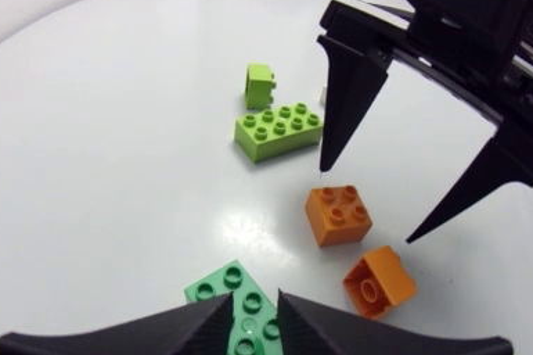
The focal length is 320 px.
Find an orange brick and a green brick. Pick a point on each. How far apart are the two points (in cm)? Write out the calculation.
Orange brick: pixel (337, 211), depth ≈ 18.0 cm
Green brick: pixel (254, 345), depth ≈ 12.9 cm
Offset across the image ≈ 7.7 cm
Depth offset = 18.0 - 12.9 = 5.1 cm
Straight-line distance = √(offset across the image² + depth offset²) = √(7.7² + 5.1²) = 9.2 cm
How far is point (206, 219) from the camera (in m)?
0.192
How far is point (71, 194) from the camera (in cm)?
19.1
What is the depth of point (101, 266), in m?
0.165
